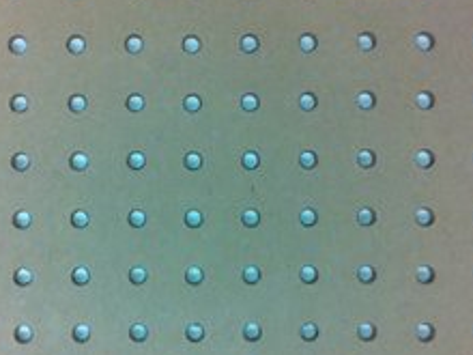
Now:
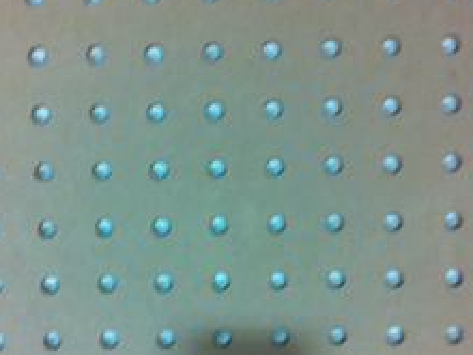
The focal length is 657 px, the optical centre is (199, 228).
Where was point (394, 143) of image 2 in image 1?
[196, 255]
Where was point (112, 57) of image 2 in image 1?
out of view
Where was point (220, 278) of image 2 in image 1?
out of view
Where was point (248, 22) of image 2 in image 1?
[54, 136]
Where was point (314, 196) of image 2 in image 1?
[119, 306]
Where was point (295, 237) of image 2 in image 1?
[100, 346]
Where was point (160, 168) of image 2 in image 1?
out of view
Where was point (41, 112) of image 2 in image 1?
out of view
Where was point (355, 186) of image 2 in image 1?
[159, 296]
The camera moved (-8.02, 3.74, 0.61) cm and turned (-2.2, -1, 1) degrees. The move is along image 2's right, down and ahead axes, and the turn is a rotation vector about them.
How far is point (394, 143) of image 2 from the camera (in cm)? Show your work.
Same point in image 1: (196, 255)
Lens distortion: small
Without the rotation = (196, 255) rotated by (2.2, 1, -1) degrees = (208, 230)
Parallax in x = 208 - 394 = -186 px
Pixels from centre = 208 - 199 = 9 px
Depth = (focal length * move right - pixels from centre * move ahead) / parallax = (657 * (-8.02) - 9 * 0.61) / (-186) = (-5269.14 - 5.49) / (-186) = -5274.63 / (-186) = 28.4 cm
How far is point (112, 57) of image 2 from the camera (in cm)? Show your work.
Same point in image 1: out of view, so can't triangulate
Estimated depth ~ 28.5 cm
